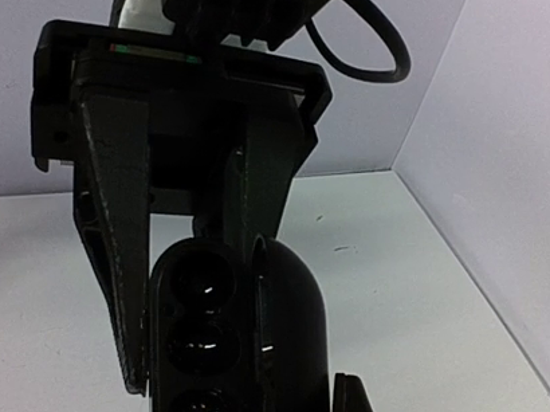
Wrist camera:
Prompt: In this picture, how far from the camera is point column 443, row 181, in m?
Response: That's 0.73 m.

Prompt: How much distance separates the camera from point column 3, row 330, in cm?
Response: Roughly 44 cm from the viewpoint.

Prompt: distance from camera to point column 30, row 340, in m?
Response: It's 0.44 m away.

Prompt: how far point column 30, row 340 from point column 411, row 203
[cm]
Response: About 61 cm, straight-line.

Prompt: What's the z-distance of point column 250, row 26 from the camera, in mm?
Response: Roughly 116 mm from the viewpoint.

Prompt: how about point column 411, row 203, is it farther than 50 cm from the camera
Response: Yes

